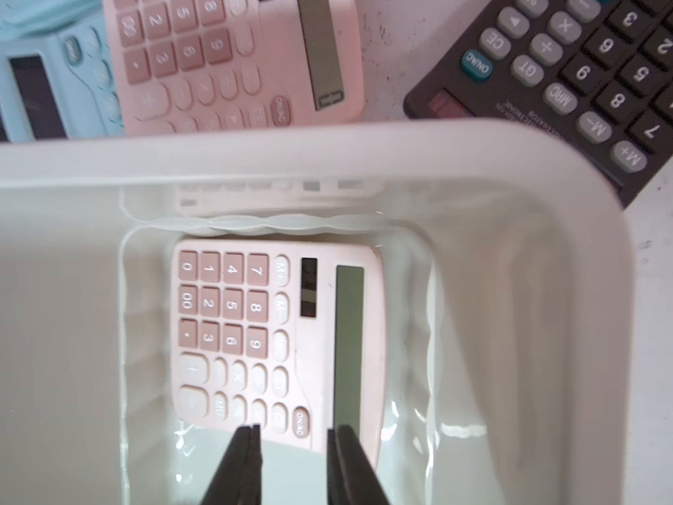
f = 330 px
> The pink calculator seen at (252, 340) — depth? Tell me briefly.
20.0 centimetres or so.
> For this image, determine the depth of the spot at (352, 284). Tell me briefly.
About 18.7 centimetres from the camera.
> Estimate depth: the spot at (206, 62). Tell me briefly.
Close to 19.7 centimetres.
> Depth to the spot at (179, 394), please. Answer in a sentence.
The depth is 21.3 centimetres.
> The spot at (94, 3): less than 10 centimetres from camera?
no
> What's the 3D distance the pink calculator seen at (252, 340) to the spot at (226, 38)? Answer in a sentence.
The distance is about 17.1 centimetres.
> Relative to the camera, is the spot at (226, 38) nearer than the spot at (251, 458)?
no
